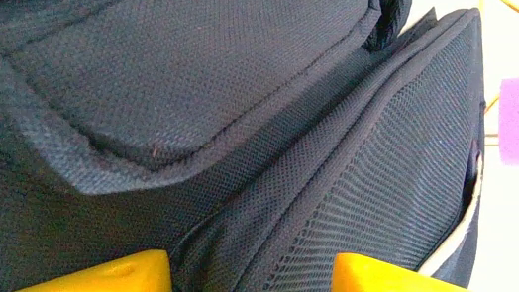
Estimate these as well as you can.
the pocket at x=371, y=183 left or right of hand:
right
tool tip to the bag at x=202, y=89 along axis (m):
0.012
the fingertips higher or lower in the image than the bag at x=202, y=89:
lower
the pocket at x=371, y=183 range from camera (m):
0.127
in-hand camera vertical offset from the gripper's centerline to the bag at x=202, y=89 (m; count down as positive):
-0.043
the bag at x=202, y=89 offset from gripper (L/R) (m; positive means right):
-0.011
